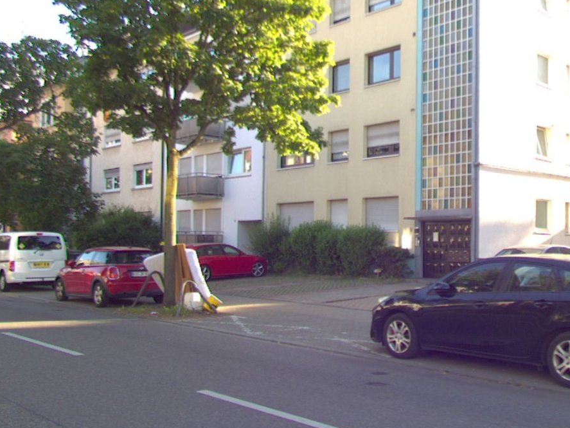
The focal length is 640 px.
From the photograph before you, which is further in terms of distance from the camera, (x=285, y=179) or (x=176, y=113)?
(x=285, y=179)

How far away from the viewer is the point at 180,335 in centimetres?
1148

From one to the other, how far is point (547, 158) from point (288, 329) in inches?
620

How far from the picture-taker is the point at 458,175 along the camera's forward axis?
21152mm

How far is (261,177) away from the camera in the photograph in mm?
30243

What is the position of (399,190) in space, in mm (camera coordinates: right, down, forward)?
(4195, -863, 23219)

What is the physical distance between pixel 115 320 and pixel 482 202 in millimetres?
12094

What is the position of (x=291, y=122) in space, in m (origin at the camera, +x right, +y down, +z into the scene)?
(0.20, -2.07, 15.24)

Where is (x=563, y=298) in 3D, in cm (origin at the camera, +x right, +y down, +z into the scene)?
(313, 93, 681)

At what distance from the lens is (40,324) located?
12.8m

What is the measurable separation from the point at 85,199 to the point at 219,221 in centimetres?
739

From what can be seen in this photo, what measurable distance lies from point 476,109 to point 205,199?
53.2 feet

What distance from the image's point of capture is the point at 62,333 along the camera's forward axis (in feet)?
37.8

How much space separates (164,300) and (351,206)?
1159 centimetres

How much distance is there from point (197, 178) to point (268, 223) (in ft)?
15.5

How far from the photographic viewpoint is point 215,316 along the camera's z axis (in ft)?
46.8

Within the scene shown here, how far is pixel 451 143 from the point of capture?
2152 cm

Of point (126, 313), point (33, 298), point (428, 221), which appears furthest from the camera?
point (428, 221)

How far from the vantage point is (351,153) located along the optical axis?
2531cm

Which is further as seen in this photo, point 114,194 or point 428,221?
point 114,194

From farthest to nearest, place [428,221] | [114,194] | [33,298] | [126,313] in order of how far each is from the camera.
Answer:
[114,194] → [428,221] → [33,298] → [126,313]

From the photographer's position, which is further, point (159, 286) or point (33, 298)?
point (33, 298)

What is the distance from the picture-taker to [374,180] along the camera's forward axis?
24.2 m
